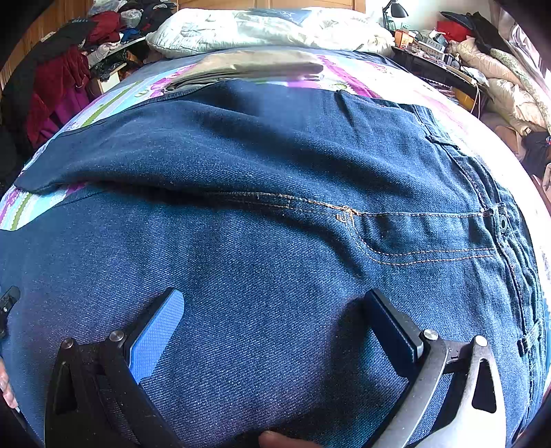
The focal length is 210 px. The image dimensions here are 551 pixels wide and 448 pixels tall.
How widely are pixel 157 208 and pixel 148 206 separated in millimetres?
10

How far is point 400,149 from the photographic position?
0.181 meters

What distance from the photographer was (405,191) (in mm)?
145

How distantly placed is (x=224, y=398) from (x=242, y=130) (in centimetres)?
19.6

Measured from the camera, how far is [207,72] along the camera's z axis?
0.313m

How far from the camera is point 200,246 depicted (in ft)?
0.416

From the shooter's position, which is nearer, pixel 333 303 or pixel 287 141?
pixel 333 303

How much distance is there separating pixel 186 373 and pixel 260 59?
533mm

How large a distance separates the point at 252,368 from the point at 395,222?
0.128 m

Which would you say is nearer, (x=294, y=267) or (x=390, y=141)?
(x=294, y=267)

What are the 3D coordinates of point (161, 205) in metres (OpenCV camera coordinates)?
(-0.087, -0.018, 0.145)

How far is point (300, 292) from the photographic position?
0.366 ft

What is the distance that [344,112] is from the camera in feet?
0.707

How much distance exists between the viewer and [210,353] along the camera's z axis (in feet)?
0.301

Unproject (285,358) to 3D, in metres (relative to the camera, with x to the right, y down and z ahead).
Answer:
(0.005, 0.065, 0.092)

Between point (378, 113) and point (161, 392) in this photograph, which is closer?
point (161, 392)

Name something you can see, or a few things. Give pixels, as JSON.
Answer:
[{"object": "cluttered side table", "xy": [441, 52]}, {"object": "waistband", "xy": [506, 221]}]

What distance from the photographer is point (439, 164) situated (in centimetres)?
17.0
